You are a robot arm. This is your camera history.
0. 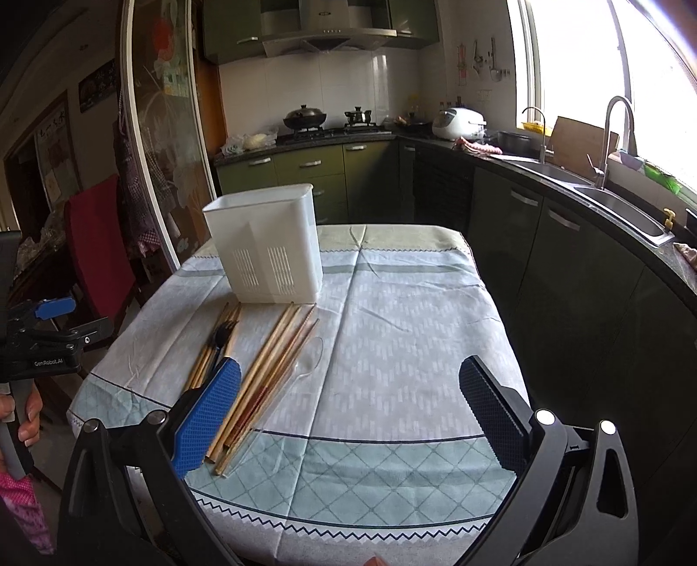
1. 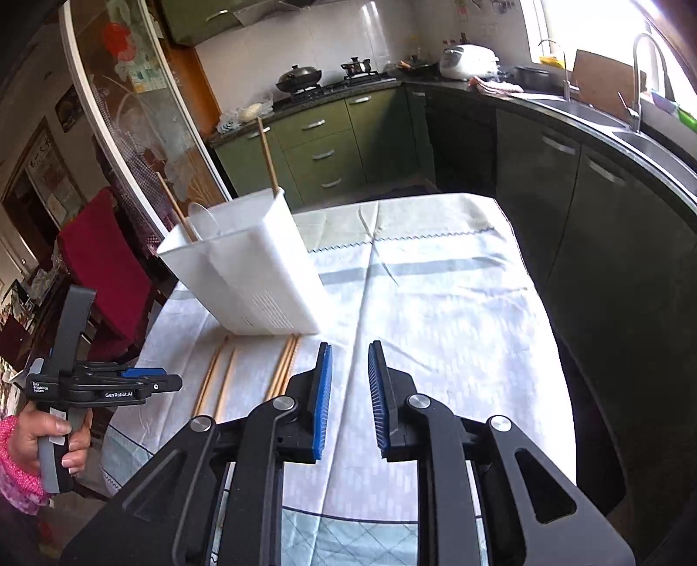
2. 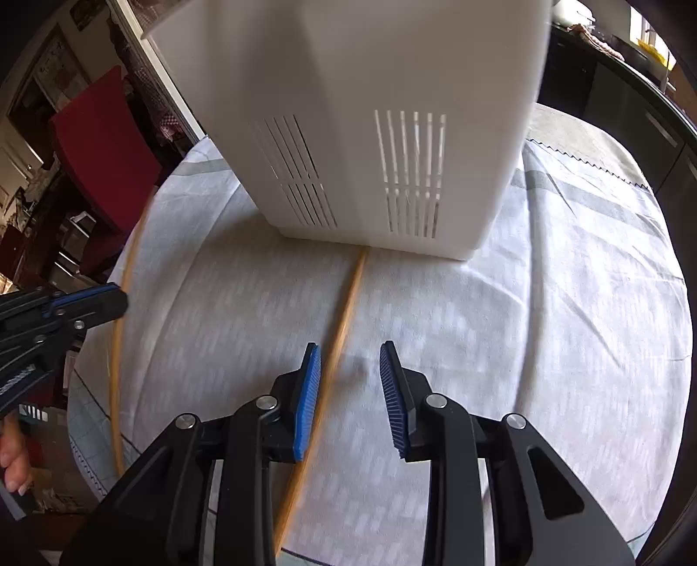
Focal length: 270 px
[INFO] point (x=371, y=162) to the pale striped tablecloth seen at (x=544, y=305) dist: 0.13 m
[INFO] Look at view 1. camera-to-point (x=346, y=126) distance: 1.48 m
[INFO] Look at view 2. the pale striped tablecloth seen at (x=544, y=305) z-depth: 0.13 m
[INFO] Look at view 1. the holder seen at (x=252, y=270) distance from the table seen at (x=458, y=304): 0.22 m
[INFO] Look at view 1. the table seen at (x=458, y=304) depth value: 0.28 m
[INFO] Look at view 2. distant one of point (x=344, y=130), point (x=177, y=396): point (x=177, y=396)
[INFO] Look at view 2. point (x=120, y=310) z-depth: 0.12 m
